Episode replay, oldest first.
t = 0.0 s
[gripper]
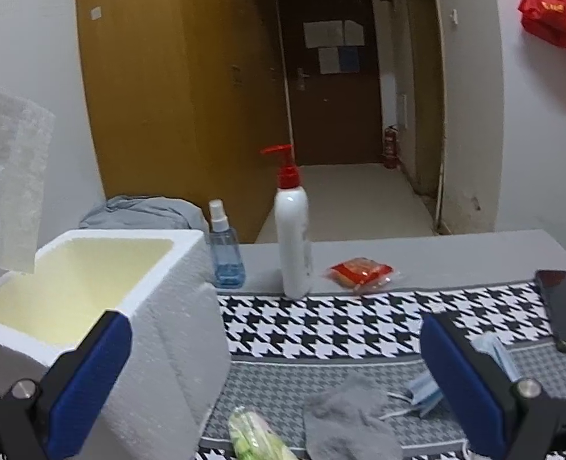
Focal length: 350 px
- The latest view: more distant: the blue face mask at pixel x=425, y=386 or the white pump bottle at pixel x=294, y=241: The white pump bottle
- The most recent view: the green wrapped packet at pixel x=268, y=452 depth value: 22.5 cm
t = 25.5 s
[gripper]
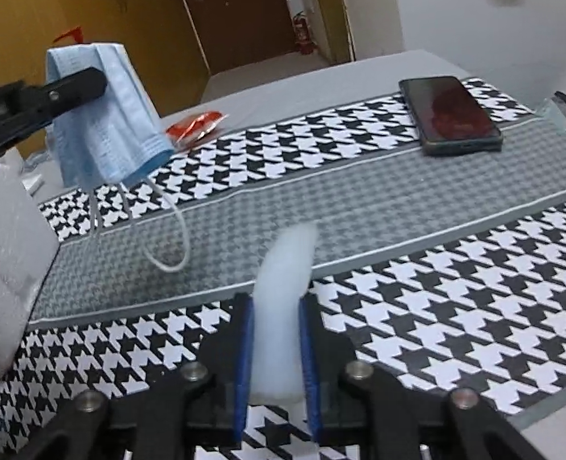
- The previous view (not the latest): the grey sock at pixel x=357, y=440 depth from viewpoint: 23.5 cm
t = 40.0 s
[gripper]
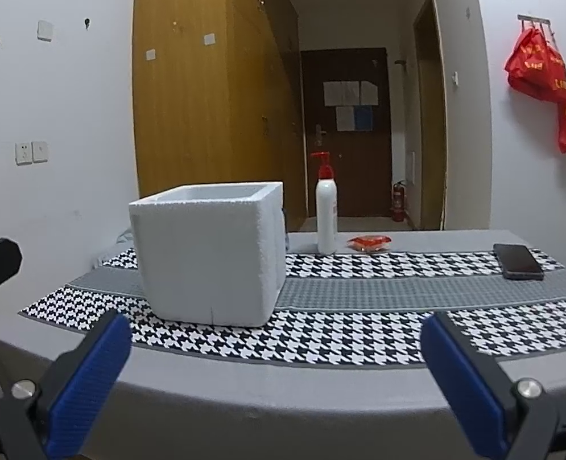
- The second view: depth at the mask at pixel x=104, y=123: 16.8 cm
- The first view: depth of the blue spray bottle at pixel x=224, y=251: 49.4 cm
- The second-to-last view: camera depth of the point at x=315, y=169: 30.5 cm
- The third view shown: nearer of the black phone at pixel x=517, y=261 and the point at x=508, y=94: The black phone at pixel x=517, y=261
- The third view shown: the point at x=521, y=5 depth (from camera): 113.0 cm
